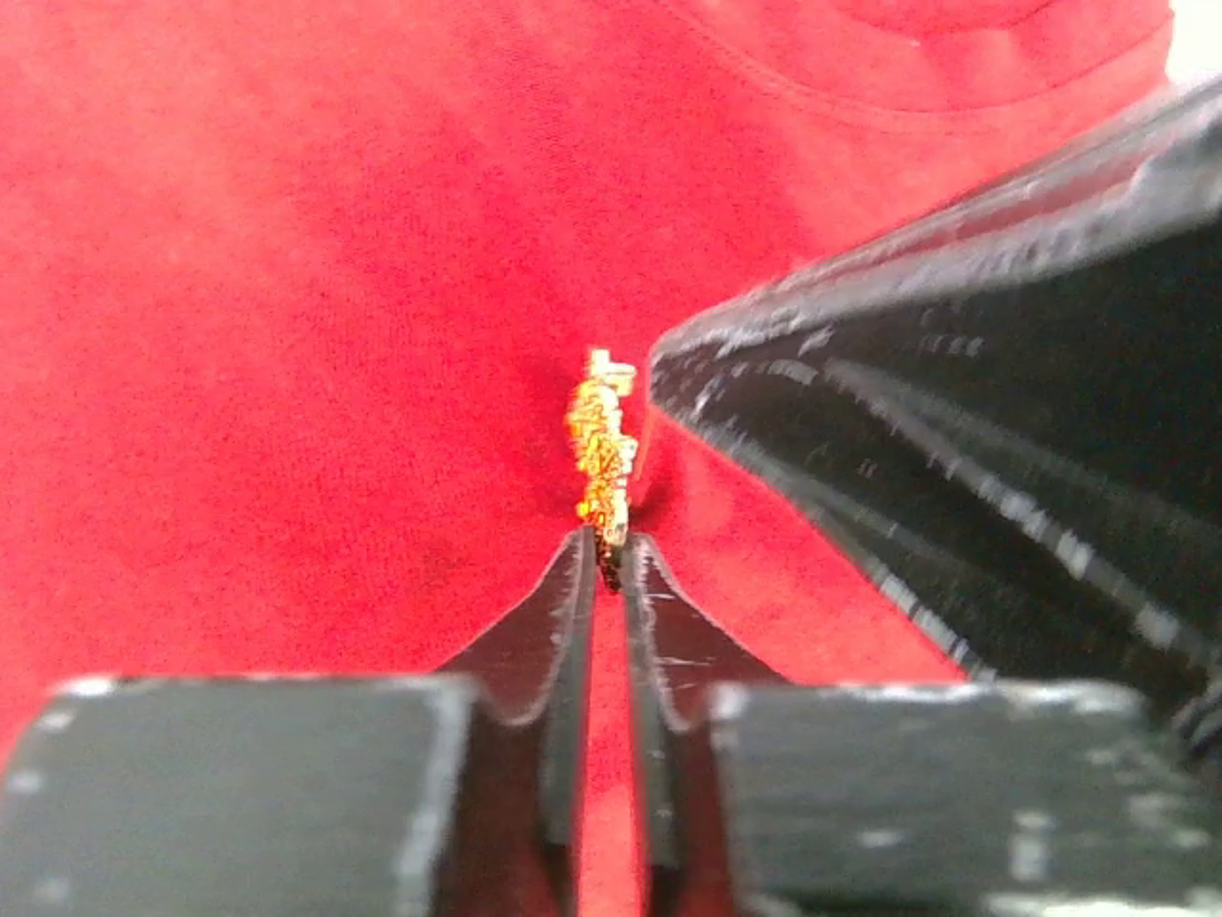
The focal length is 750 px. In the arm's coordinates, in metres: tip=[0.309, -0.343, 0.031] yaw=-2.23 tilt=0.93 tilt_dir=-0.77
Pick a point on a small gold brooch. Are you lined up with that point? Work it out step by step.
Small gold brooch: at (604, 453)
Where the gripper would land, going straight down: (598, 547)
Offset right in the picture ~ -0.002 m
Offset up in the picture ~ 0.020 m
Picture right, in the arm's axes = (cos(yaw), sin(yaw)) = (cos(-2.23), sin(-2.23)) = (-0.612, -0.790)
Picture up, in the arm's axes = (-sin(yaw), cos(yaw)) = (0.790, -0.612)
Move = offset right * picture right + offset up * picture up = -0.002 * (-0.612, -0.790) + 0.020 * (0.790, -0.612) = (0.017, -0.011) m
New position = tip + move = (0.309, -0.343) + (0.017, -0.011) = (0.326, -0.354) m
Distance to move = sqrt(0.017**2 + (-0.011)**2) = 0.02025 m
Lined up (within 0.02 m)? 0.02025 >= 0.02, so no
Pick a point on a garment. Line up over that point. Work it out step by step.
Garment: at (325, 243)
Where the gripper would land, going straight down: (598, 547)
Offset right in the picture ~ -0.059 m
Offset up in the picture ~ 0.066 m
Picture right, in the arm's axes = (cos(yaw), sin(yaw)) = (cos(-2.23), sin(-2.23)) = (-0.612, -0.790)
Picture up, in the arm's axes = (-sin(yaw), cos(yaw)) = (0.790, -0.612)
Move = offset right * picture right + offset up * picture up = -0.059 * (-0.612, -0.790) + 0.066 * (0.790, -0.612) = (0.088, 0.006) m
New position = tip + move = (0.309, -0.343) + (0.088, 0.006) = (0.397, -0.337) m
Distance to move = sqrt(0.088**2 + 0.006**2) = 0.088 m
Lined up to begin with (within 0.02 m)? 0.088 >= 0.02, so no
